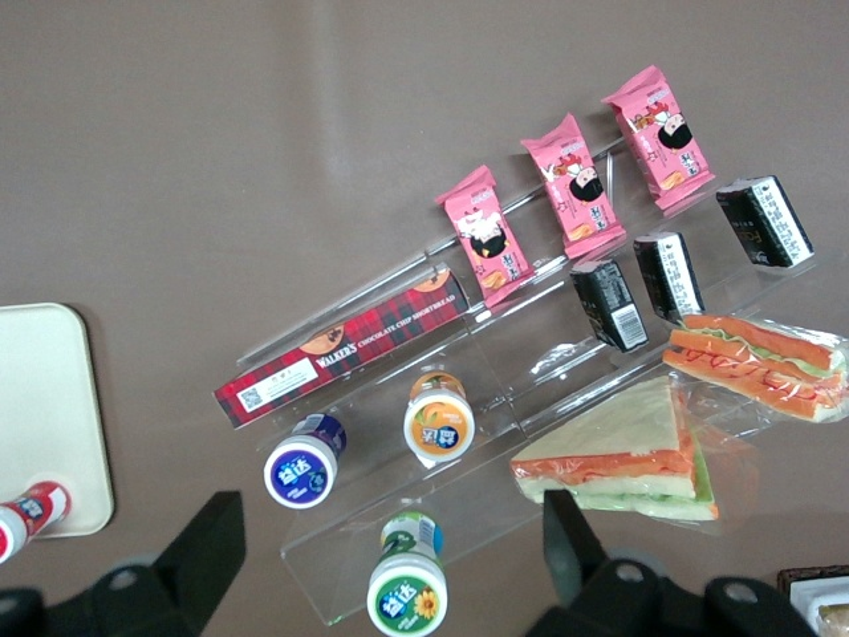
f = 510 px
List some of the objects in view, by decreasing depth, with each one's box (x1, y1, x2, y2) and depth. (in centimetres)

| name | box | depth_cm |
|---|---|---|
| white tray | [0, 303, 114, 537] | 57.2 |
| clear plastic tray | [239, 142, 836, 625] | 55.7 |
| white tray | [789, 576, 849, 633] | 54.7 |
| pink snack packet | [436, 166, 533, 308] | 48.5 |
| pink snack packet | [521, 114, 625, 259] | 47.6 |
| pink snack packet | [602, 65, 715, 215] | 46.7 |
| white bottle blue label | [292, 414, 346, 460] | 45.3 |
| red plaid cookie box | [215, 269, 468, 427] | 44.5 |
| small black box | [570, 260, 647, 352] | 40.8 |
| small black box | [634, 232, 704, 322] | 40.6 |
| small black box | [716, 175, 813, 268] | 40.4 |
| white bottle blue label | [272, 450, 328, 504] | 40.0 |
| white bottle green label | [379, 512, 442, 564] | 39.5 |
| white bottle green label | [375, 576, 442, 633] | 34.4 |
| wrapped triangle sandwich | [511, 377, 719, 520] | 33.4 |
| wrapped triangle sandwich | [663, 315, 849, 422] | 31.3 |

